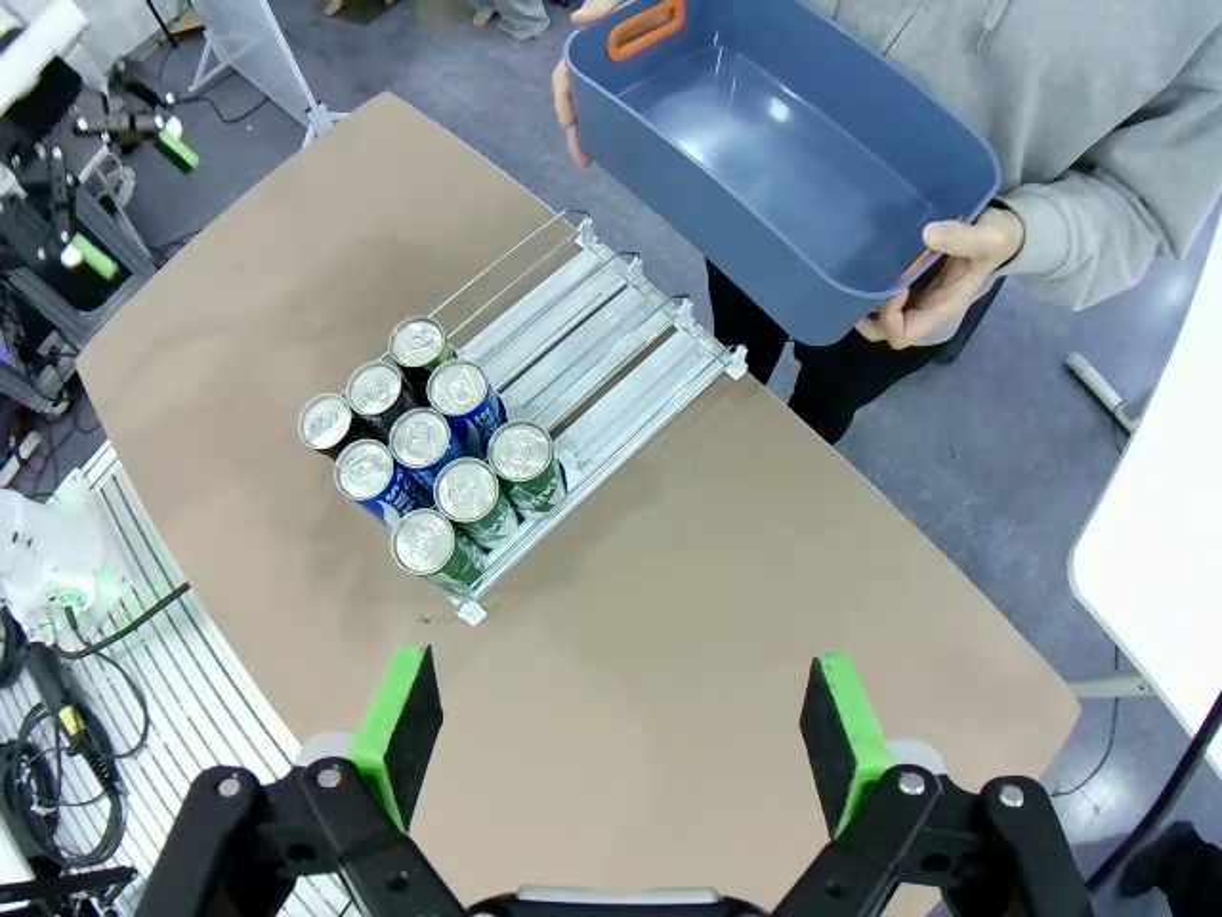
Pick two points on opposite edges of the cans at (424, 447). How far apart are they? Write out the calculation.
True size ~ 5.1 cm
Endpoints: (404, 467), (450, 424)
Size in pixels = sqrt((450 - 404)**2 + (467 - 424)**2) = 63 px
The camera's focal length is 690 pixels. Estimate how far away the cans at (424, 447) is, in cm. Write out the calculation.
Distance from the camera = focal length * true size / size in pixels = 690 * 5.1 / 63 = 55.9 cm
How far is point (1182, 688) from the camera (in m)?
0.586
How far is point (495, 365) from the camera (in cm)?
70.7
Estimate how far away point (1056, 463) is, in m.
1.596
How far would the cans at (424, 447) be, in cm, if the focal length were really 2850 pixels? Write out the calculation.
Distance from the camera = focal length * true size / size in pixels = 2850 * 5.1 / 63 = 230.7 cm
